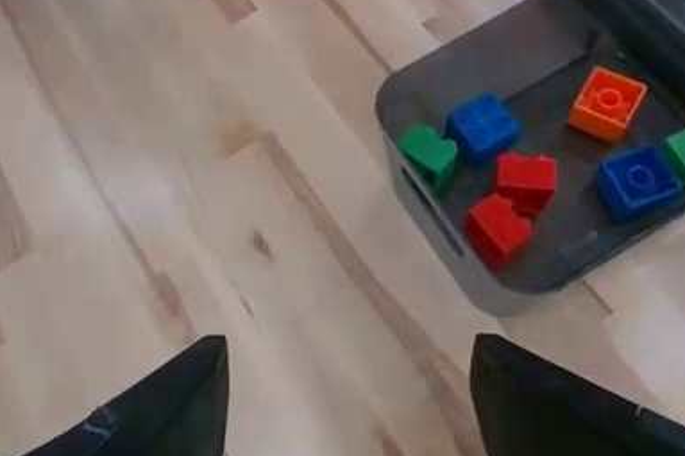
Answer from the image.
<question>If you kept only the pixel columns with index above width / 2, would the orange bar-shaped block @ column 610, row 97 still be visible?</question>
<answer>Yes.</answer>
<question>With y measured upward from the image's bottom edge, is the y of the orange bar-shaped block @ column 610, row 97 less than the y of the blue block @ column 639, row 186?</question>
<answer>No.</answer>
<question>Which direction of camera yaw, right or left, would bring the blue block @ column 639, row 186 closer to the middle of the image?</question>
<answer>Right.</answer>
<question>Cropping slivers off the image's lower edge, which object is lost sooner, the orange bar-shaped block @ column 610, row 97 or the blue block @ column 639, row 186?</question>
<answer>The blue block.</answer>
